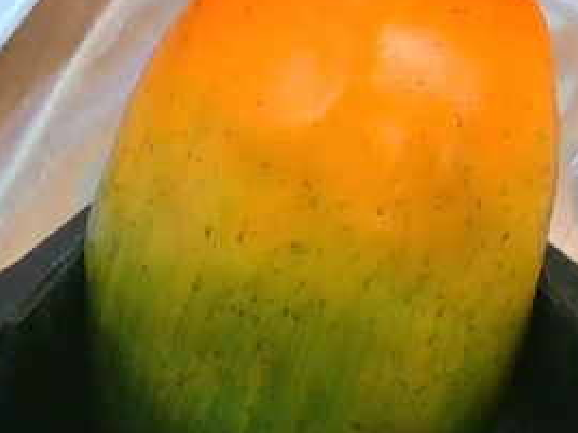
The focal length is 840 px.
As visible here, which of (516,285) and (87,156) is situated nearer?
(516,285)

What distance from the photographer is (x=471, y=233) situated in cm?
9.4

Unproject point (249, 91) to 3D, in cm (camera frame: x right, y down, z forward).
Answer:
(-0.4, -1.4, 9.1)

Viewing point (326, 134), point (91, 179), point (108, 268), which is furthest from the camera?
point (91, 179)

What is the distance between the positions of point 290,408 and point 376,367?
0.011 m

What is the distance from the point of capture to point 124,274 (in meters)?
0.105

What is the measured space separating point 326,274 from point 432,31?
0.095ft

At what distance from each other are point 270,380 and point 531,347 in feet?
0.122

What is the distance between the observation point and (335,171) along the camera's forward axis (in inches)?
3.50

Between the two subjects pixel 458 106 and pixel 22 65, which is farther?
pixel 22 65

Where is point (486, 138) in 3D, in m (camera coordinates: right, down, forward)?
(0.022, -0.009, 0.093)

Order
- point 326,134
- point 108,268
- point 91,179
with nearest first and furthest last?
point 326,134 < point 108,268 < point 91,179

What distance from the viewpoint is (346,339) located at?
0.307ft

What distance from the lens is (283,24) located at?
0.092 m

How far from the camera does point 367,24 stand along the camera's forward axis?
9.0 centimetres

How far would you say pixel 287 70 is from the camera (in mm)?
90

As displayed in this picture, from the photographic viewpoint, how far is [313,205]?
90 millimetres

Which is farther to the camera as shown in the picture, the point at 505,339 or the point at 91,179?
the point at 91,179

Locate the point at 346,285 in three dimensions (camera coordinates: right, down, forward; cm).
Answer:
(0.6, 0.7, 9.2)

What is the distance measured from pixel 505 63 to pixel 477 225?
0.062ft

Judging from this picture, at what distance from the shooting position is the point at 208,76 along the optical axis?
9.4cm
